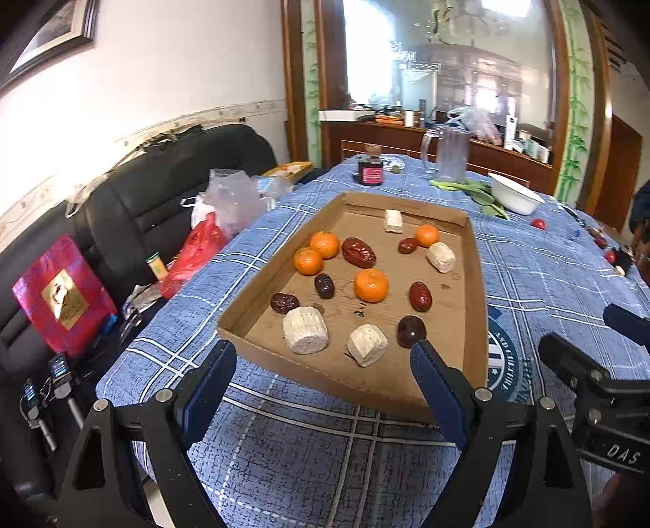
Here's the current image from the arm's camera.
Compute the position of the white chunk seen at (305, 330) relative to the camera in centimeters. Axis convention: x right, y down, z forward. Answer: (-1.4, 4.3, 18.4)
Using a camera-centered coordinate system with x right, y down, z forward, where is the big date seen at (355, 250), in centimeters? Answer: (3.6, -2.6, 27.8)
